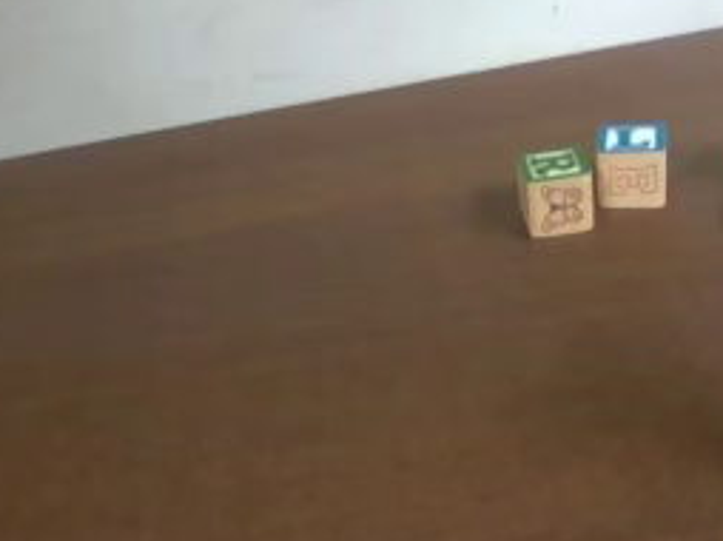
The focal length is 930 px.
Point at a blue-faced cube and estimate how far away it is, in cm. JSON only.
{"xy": [630, 140], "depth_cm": 43.6}
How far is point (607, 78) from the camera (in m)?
0.570
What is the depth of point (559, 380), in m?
0.353
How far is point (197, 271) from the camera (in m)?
0.470
